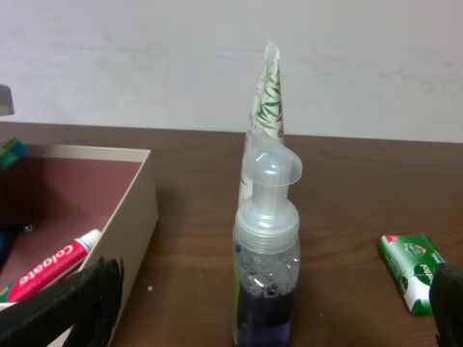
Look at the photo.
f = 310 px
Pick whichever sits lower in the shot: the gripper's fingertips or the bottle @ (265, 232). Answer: the gripper's fingertips
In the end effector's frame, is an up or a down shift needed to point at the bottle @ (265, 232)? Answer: down
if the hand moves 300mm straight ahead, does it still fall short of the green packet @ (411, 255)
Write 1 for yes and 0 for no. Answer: 0
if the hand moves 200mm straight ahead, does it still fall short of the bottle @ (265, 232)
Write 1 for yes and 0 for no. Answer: 0
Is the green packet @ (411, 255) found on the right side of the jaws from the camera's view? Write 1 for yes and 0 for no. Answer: 1
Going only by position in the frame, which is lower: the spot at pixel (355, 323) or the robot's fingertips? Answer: the spot at pixel (355, 323)
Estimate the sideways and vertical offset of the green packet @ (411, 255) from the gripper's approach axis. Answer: right by 138mm / down by 138mm
